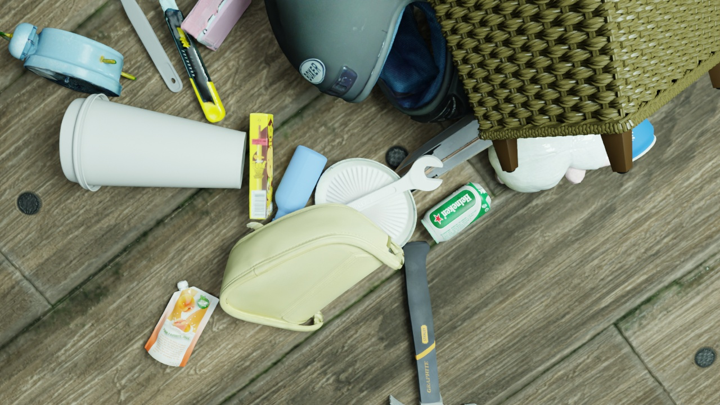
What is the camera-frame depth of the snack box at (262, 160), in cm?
74.5
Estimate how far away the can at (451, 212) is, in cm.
76.7
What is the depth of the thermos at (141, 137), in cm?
71.4
